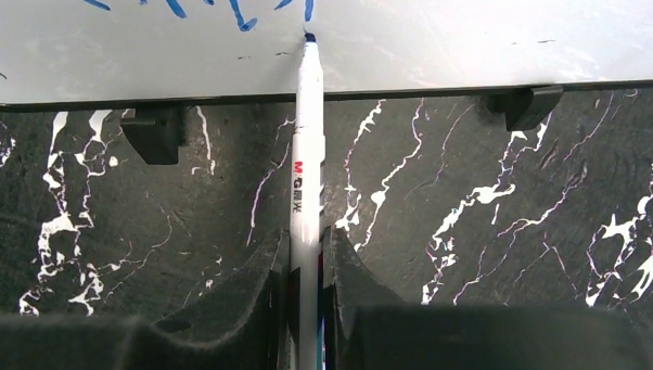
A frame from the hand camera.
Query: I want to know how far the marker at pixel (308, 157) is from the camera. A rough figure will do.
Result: Approximately 14 cm.
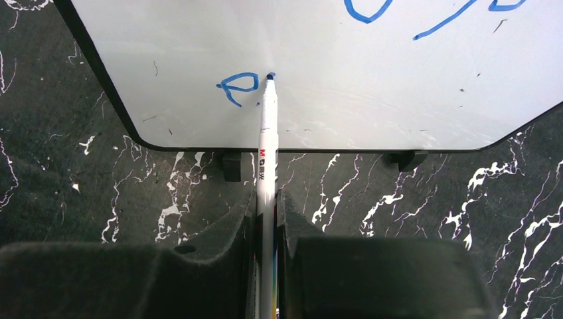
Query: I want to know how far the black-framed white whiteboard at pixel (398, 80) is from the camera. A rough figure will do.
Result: Approximately 16 cm.
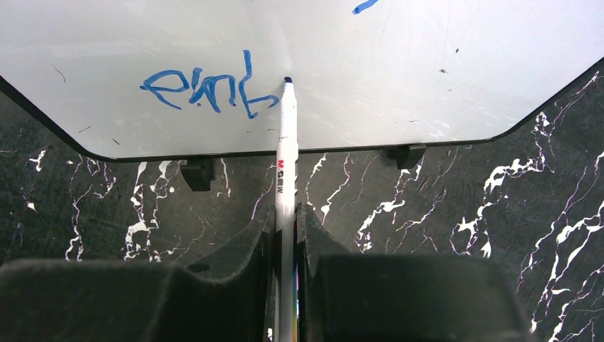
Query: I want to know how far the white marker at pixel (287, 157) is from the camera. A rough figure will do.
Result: Approximately 14 cm.
